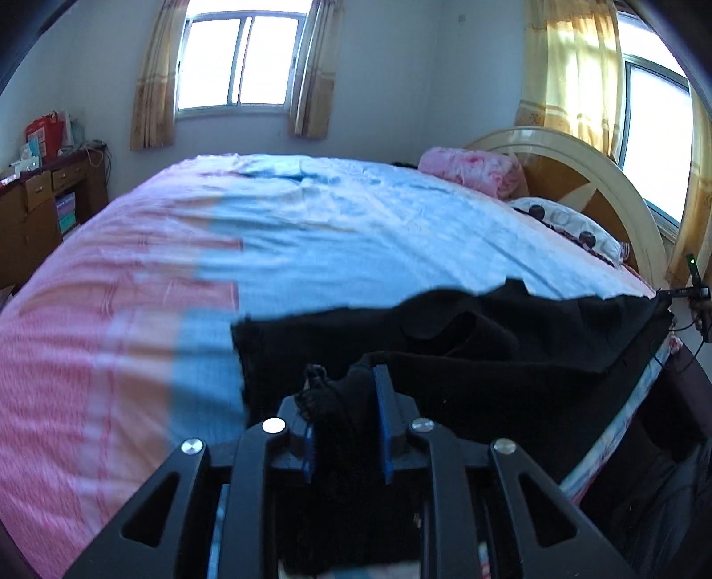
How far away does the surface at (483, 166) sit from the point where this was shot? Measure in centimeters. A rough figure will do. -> Close to 120 cm.
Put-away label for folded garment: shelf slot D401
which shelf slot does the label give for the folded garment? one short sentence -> The folded garment goes in shelf slot D401.
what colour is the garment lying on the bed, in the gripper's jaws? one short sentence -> The garment is black.
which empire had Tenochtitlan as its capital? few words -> The Aztec Empire
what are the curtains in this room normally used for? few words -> Blocking light and giving privacy
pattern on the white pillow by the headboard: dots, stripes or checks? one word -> Dots
